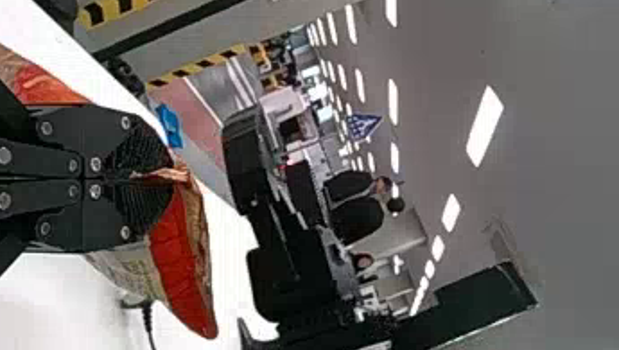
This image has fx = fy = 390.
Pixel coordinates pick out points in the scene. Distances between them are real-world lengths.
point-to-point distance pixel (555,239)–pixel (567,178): 78 cm.
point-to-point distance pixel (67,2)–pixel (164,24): 99 cm.
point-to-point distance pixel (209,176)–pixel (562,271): 336 cm.
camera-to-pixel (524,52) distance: 289 cm.
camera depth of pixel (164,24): 156 cm.
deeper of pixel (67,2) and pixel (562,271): Pixel (562,271).
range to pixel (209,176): 363 cm.
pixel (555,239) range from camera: 349 cm.
